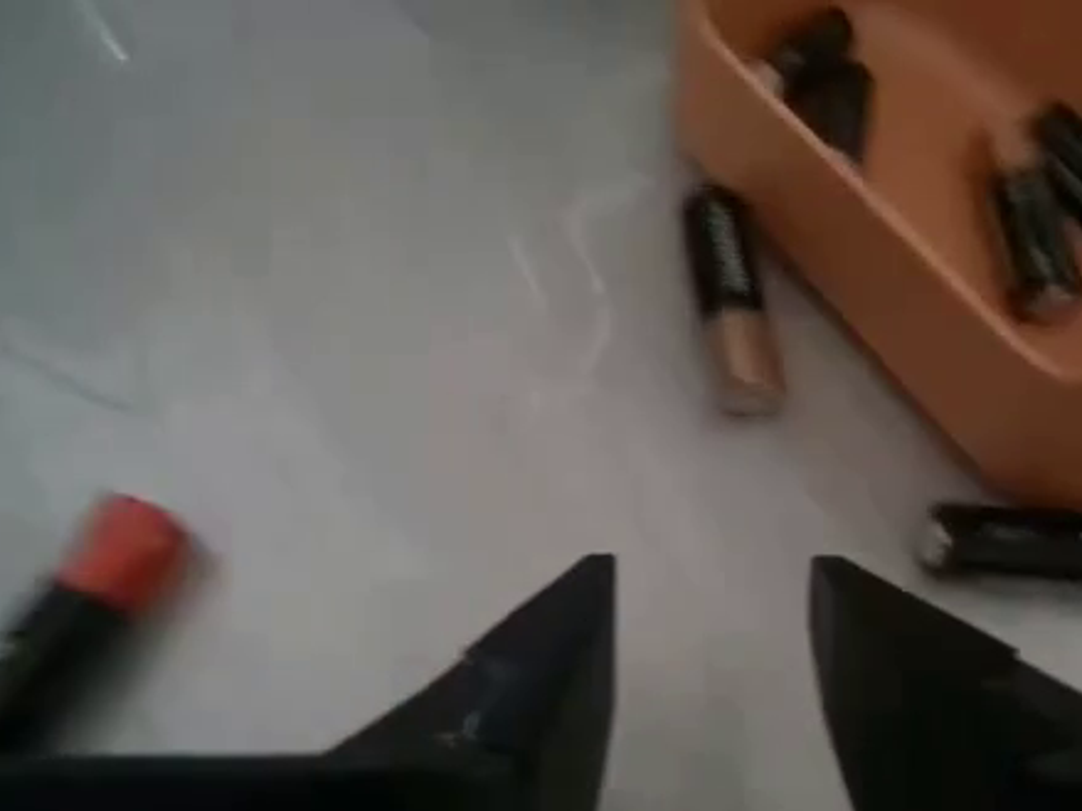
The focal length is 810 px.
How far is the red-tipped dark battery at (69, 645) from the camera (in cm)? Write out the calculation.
True size ≈ 1.4 cm
Edge pixels: (23, 612), (101, 668)
Size in pixels = √((101 − 23)² + (668 − 612)²) = 96 px
Distance from the camera = focal length × true size ÷ size in pixels = 810 × 1.4 ÷ 96 = 11.8 cm
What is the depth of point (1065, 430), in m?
0.123
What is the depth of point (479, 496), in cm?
14.7
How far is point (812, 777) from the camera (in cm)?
13.0
